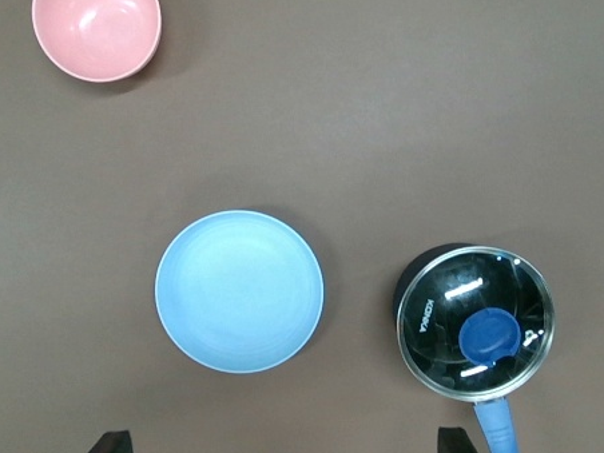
Give a pixel on the blue plate, and its distance along the optical axis in millimetres. [241, 291], 639mm
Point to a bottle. Not in view
